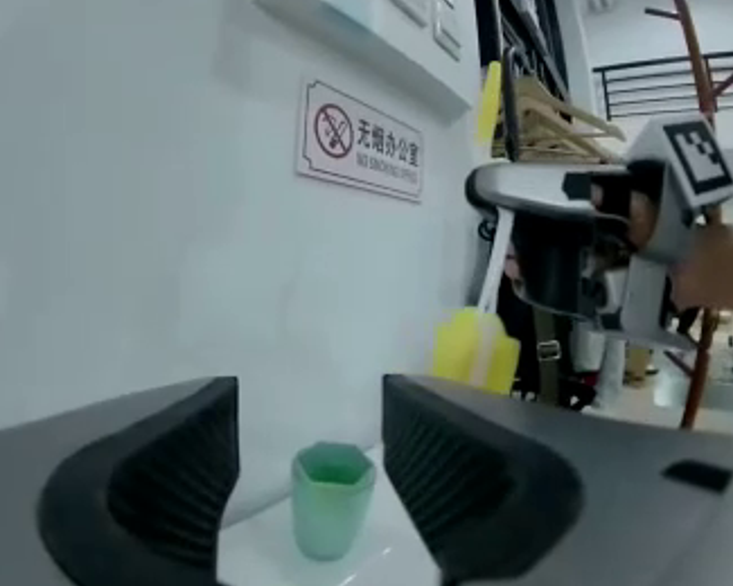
How far from the spot at (206, 16) is the spot at (380, 181) in cm? Approximately 29.3 cm.
How far from the spot at (492, 98) is the spot at (418, 314) in cm? Approximately 36.6 cm.
How far from the spot at (120, 341) is the spot at (12, 273) in cm? Approximately 9.6 cm.
Could you check if the spot at (120, 341) is closer to the camera than 60 cm? Write 1 for yes and 0 for no. 1
Could you estimate how far the spot at (12, 273) is from the camera in cm? Approximately 15.6 cm.
